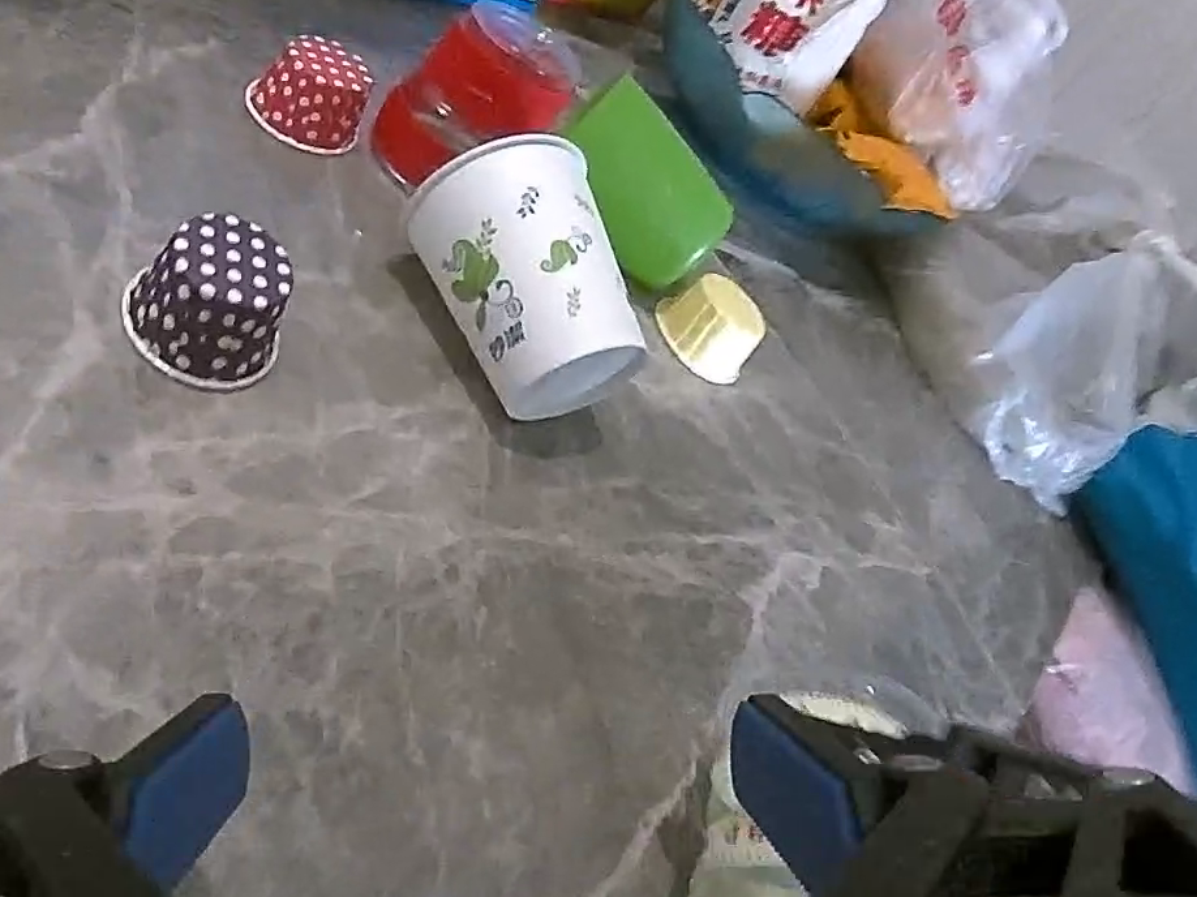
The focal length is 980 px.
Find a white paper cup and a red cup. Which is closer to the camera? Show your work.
White paper cup: pixel (505, 232), depth ~ 29.8 cm
Red cup: pixel (498, 73), depth ~ 33.5 cm
Comparison: 29.8 < 33.5
Answer: white paper cup
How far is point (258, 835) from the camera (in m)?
0.202
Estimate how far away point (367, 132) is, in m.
0.377
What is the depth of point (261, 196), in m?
0.321
